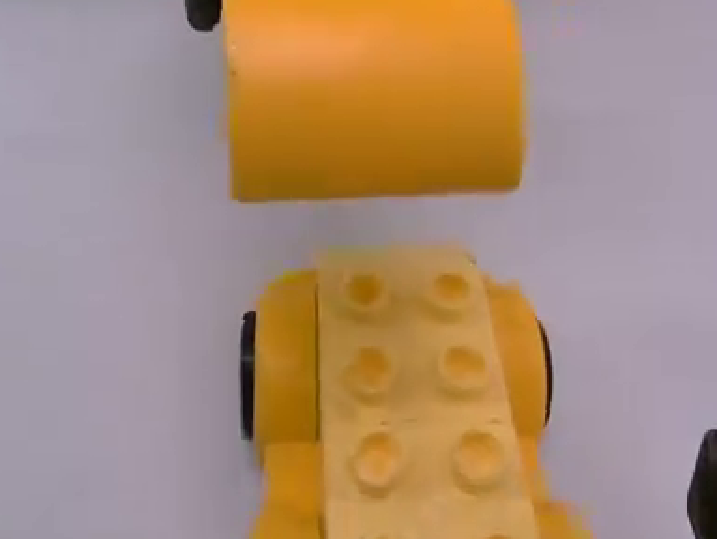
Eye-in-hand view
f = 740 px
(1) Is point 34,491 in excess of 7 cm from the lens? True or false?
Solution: true
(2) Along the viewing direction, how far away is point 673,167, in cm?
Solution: Estimated at 22.6 cm.
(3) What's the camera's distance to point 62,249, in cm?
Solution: Point 62,249 sits about 19.0 cm away.
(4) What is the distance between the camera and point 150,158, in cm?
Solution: It's 21.3 cm away.
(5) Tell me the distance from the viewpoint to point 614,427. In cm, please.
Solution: It's 17.0 cm away.
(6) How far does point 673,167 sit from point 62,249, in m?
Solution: Best guess: 0.179 m.
